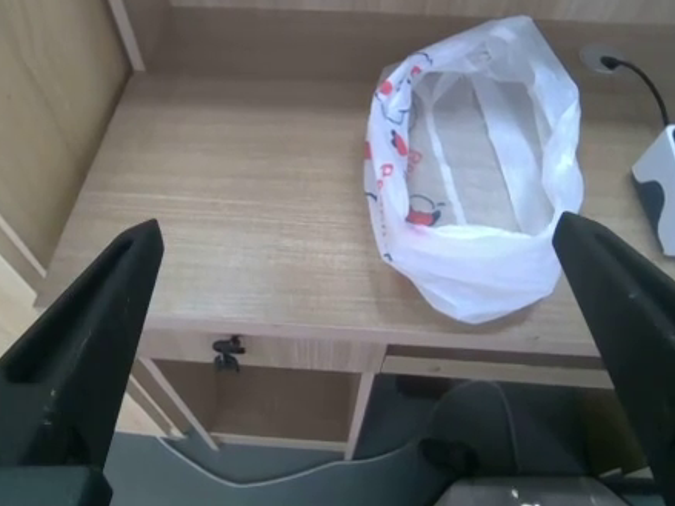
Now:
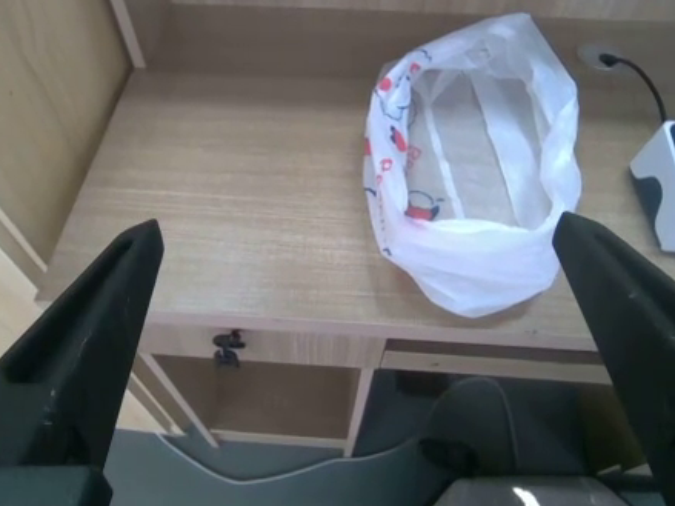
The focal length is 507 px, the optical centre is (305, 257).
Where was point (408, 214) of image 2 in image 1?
[409, 220]
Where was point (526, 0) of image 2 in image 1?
[527, 3]
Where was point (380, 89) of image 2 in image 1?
[381, 93]
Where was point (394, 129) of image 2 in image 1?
[395, 133]
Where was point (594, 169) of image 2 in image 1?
[596, 173]
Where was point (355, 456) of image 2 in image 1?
[356, 459]
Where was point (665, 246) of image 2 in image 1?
[667, 251]
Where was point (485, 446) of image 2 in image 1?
[485, 449]
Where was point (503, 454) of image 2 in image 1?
[504, 457]
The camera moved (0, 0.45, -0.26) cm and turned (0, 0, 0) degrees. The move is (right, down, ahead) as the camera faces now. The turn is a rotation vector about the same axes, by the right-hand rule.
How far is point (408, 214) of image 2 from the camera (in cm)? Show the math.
Match in image 1: (409, 220)
Lens distortion: small
Without the rotation = (409, 220) rotated by (0, 0, 0) degrees = (409, 220)
Parallax in y = 220 - 214 = 6 px, too small to triangulate
Estimated depth ≈ 38.8 cm
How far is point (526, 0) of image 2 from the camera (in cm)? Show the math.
Match in image 1: (527, 3)
Lens distortion: small
Without the rotation = (527, 3) rotated by (0, 0, 0) degrees = (527, 3)
Parallax in y = 3 - 0 = 3 px, too small to triangulate
Estimated depth ≈ 67.1 cm
